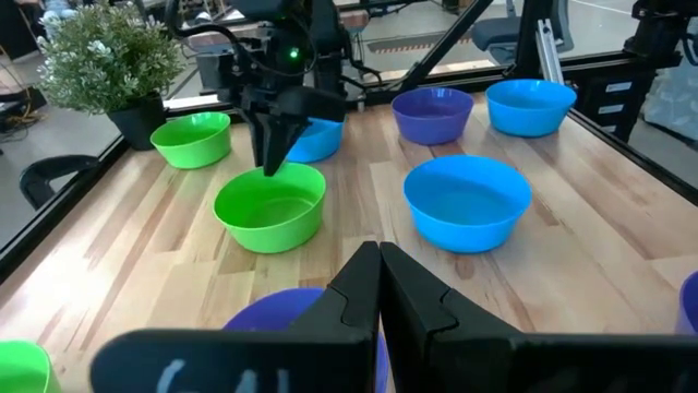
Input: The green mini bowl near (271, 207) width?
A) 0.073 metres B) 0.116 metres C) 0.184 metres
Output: B
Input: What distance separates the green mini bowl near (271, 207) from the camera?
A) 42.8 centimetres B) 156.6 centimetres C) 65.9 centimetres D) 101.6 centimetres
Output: A
